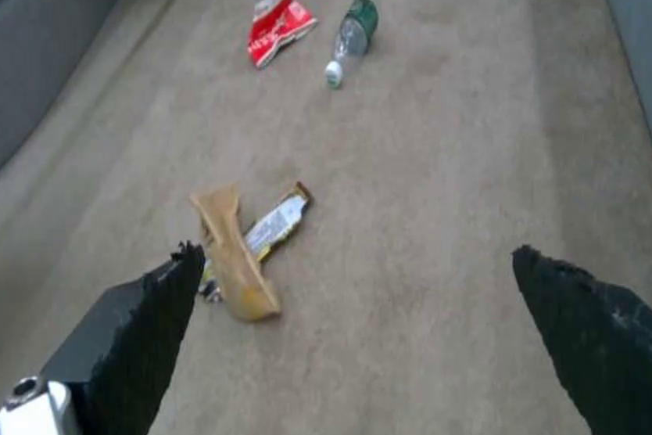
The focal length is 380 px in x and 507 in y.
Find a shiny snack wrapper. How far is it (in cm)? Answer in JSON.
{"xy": [273, 224], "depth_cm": 55.1}
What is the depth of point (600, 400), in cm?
8.9
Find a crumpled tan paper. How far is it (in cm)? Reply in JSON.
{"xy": [231, 256], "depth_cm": 47.9}
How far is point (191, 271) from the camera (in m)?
0.116
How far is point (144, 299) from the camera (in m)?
0.090
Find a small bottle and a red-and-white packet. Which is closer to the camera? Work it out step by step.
Small bottle: pixel (352, 39), depth ≈ 70.9 cm
Red-and-white packet: pixel (280, 28), depth ≈ 84.4 cm
Comparison: 70.9 < 84.4
Closer to the camera: small bottle
